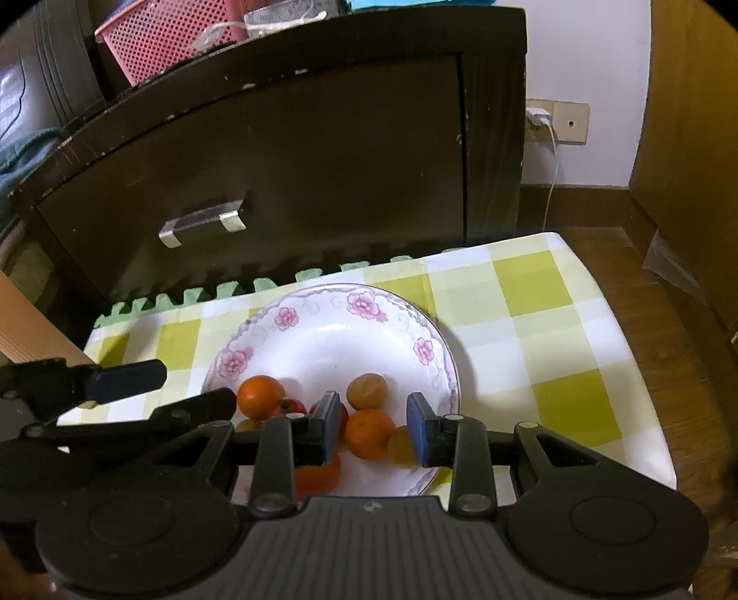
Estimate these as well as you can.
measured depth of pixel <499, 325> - 24.8 centimeters
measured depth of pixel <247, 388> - 22.2 centimeters
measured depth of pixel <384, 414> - 20.2 centimeters
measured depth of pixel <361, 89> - 19.2 centimeters
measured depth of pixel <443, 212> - 27.2 centimeters
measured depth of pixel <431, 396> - 21.2 centimeters
